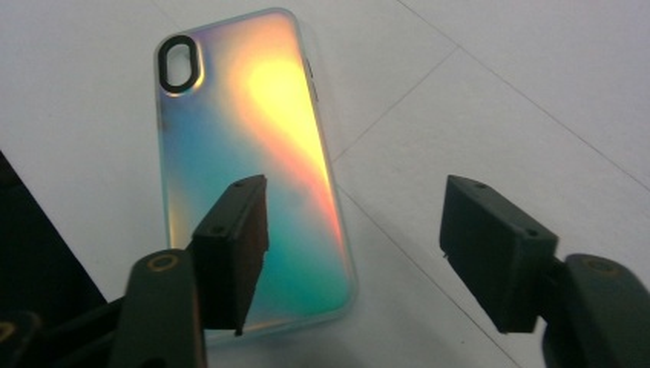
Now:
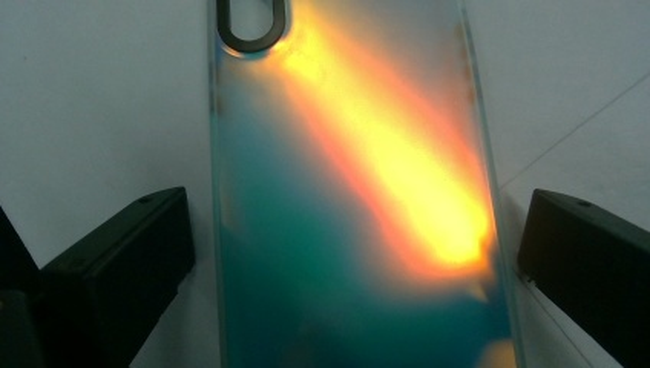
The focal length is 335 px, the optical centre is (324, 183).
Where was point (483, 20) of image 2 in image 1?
[318, 54]
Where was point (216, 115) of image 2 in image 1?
[162, 131]
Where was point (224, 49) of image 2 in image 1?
[165, 93]
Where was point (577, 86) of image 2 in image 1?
[376, 85]
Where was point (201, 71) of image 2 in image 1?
[152, 107]
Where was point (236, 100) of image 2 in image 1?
[173, 121]
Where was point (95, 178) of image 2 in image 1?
[93, 176]
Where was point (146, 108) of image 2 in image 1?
[121, 132]
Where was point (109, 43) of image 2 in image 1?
[98, 98]
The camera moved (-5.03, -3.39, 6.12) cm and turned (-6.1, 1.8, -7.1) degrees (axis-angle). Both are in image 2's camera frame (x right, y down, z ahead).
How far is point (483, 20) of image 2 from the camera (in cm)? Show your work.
Match in image 1: (318, 54)
Lens distortion: small
Without the rotation = (318, 54) rotated by (6.1, -1.8, 7.1) degrees = (326, 11)
Disparity in x = 326 - 483 = -157 px
Pixels from centre = 326 - 324 = 2 px
Depth = (focal length * move right - pixels from centre * move ahead) / disparity = (335 * (-5.03) - 2 * 6.12) / (-157) = (-1685.05 - 12.24) / (-157) = -1697.29 / (-157) = 10.8 cm
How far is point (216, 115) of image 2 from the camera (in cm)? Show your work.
Match in image 1: (162, 131)
Lens distortion: small
Without the rotation = (162, 131) rotated by (6.1, -1.8, 7.1) degrees = (155, 71)
Disparity in x = 155 - 216 = -61 px
Pixels from centre = 155 - 324 = -169 px
Depth = (focal length * move right - pixels from centre * move ahead) / disparity = (335 * (-5.03) - (-169) * 6.12) / (-61) = (-1685.05 - (-1034.28)) / (-61) = -650.77 / (-61) = 10.7 cm
